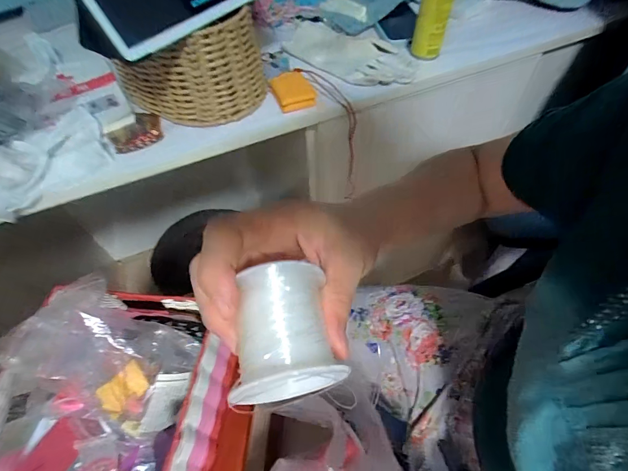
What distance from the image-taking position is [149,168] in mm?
392

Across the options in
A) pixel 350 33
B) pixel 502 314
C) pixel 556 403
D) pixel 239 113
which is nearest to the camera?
pixel 556 403

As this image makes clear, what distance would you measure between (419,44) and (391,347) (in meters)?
0.45

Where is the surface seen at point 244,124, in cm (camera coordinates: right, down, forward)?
(-9.0, -14.4, 42.5)

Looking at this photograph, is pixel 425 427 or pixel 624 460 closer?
pixel 624 460

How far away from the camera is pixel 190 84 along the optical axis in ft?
1.25

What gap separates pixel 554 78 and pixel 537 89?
42 millimetres

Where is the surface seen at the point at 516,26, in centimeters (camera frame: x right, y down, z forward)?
(35.1, -36.3, 56.8)

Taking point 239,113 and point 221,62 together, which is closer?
point 221,62

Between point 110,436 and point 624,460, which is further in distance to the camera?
point 110,436

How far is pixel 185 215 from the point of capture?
1.30 m

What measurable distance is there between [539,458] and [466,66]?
0.49 m

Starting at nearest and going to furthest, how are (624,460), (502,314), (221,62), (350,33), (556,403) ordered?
(624,460), (556,403), (221,62), (502,314), (350,33)

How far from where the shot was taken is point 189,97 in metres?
0.39

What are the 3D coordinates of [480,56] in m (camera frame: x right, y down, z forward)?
(0.257, -0.276, 0.505)

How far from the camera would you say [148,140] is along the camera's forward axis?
1.346 feet

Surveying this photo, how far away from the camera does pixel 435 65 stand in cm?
49.1

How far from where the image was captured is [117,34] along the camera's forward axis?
28.6 centimetres

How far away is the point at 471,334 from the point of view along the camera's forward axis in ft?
1.53

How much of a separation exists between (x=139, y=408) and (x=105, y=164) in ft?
1.02

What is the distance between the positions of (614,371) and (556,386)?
0.05m

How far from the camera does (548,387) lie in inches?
10.58

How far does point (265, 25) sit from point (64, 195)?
1.424 ft
